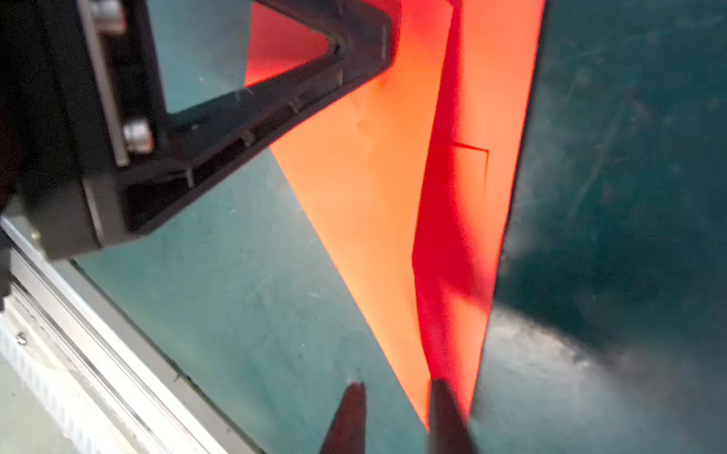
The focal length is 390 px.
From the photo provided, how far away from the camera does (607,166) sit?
9.3 cm

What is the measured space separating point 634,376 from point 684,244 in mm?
37

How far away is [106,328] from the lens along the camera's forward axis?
0.850 ft

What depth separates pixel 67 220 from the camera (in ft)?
0.233

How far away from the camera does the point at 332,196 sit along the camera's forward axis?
139mm

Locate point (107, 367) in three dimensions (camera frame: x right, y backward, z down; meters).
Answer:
(-0.163, -0.273, 0.082)

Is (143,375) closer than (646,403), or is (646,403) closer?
(646,403)

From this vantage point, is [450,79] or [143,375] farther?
[143,375]

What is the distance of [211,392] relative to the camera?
21.9cm

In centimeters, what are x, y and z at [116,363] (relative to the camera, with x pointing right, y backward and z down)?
(-15.5, -26.7, 7.9)

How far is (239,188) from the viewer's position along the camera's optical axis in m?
0.163

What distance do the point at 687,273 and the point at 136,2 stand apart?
0.129 meters

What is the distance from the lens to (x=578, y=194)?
0.323 feet

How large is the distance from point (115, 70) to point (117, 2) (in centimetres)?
1.1

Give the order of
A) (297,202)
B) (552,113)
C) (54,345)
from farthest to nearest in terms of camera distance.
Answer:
(54,345) → (297,202) → (552,113)

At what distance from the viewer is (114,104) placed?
0.217 ft

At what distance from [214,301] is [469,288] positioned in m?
0.126

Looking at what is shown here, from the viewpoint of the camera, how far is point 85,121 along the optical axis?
2.56 inches

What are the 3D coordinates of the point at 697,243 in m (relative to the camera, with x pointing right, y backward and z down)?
(0.079, -0.089, 0.004)

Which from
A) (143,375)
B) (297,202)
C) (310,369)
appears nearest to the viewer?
(297,202)

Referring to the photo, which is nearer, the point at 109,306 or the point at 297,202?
the point at 297,202

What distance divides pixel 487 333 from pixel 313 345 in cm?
7.4

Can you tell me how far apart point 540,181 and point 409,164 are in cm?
3.8
